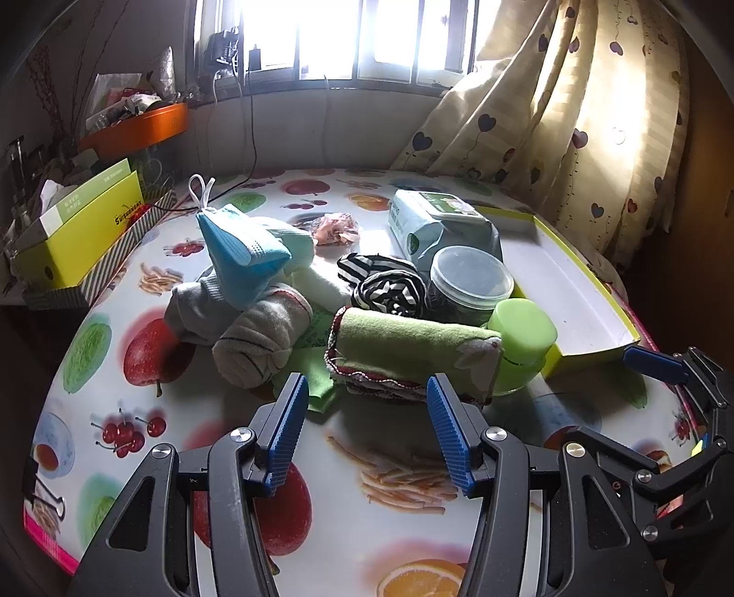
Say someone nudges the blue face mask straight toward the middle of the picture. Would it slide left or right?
Right
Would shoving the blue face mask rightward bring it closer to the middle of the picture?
Yes
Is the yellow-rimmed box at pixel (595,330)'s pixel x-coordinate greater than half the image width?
Yes
